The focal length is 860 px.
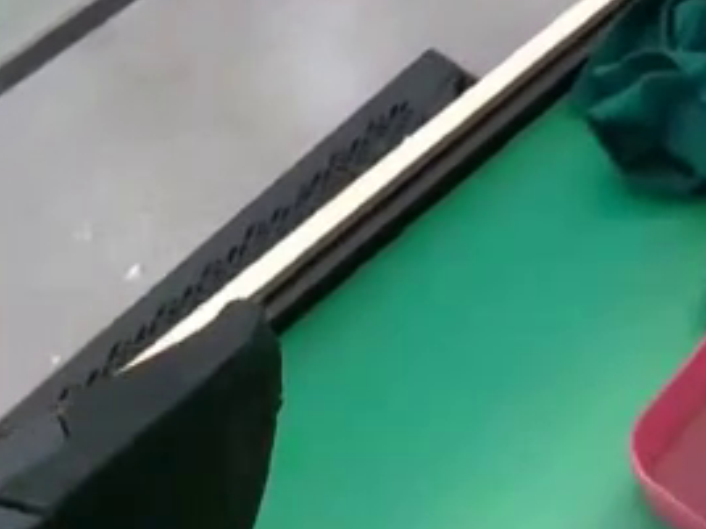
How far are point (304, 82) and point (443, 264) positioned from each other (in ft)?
4.235

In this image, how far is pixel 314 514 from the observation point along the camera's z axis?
42.1cm

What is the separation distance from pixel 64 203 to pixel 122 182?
0.372ft

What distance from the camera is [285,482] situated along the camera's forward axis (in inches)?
16.97

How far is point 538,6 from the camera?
1.661 m

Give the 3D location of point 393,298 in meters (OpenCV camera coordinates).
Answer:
(0.023, 0.018, 0.462)

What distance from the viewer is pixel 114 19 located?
189.9cm

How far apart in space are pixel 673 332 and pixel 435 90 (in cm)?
53.6

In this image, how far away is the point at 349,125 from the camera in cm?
90.4

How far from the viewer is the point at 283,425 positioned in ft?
1.460

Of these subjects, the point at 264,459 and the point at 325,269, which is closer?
the point at 264,459

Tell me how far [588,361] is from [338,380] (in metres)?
0.128

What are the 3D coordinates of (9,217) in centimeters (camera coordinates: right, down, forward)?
(-63.7, -9.3, 170.6)

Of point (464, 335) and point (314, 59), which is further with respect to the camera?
point (314, 59)

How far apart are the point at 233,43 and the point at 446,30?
1.460ft

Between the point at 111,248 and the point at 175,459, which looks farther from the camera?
the point at 111,248

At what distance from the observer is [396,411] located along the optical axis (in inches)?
17.09

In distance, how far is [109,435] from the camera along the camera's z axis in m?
0.074

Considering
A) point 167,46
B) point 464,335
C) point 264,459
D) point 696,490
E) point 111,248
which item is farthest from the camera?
point 167,46

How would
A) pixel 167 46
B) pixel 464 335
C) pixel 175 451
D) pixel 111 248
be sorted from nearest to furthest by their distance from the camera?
pixel 175 451
pixel 464 335
pixel 111 248
pixel 167 46

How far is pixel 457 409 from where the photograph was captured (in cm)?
42.6

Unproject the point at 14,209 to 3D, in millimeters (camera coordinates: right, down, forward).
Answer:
(-631, -109, 1713)
